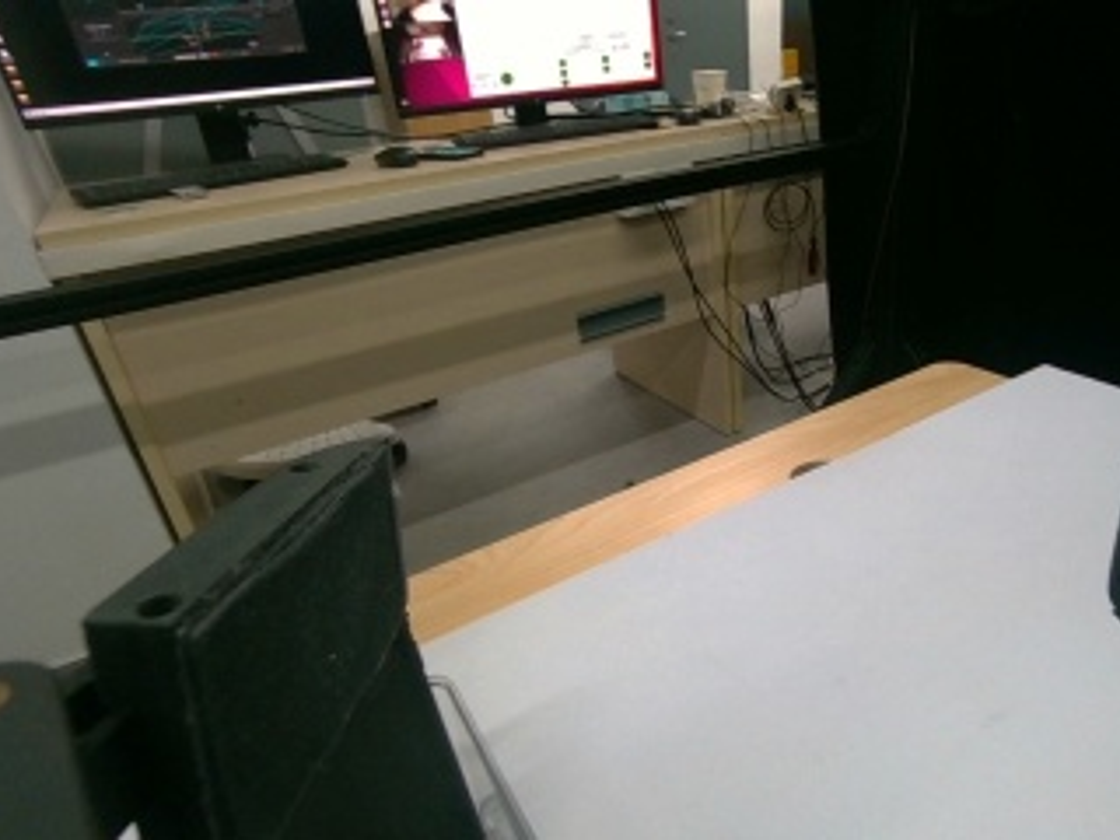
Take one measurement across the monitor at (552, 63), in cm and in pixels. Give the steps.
Physical size ~ 58.8 cm
Edges: (386, 63), (659, 63)
Apparent size = 659 - 386 = 273 px
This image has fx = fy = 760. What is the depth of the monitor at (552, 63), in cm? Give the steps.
Depth = focal length * physical size / apparent size = 760 * 58.8 / 273 = 163.7 cm
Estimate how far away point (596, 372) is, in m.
2.327
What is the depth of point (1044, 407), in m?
0.598
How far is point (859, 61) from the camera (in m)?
1.340
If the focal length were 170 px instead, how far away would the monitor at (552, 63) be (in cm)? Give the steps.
Depth = focal length * physical size / apparent size = 170 * 58.8 / 273 = 36.6 cm
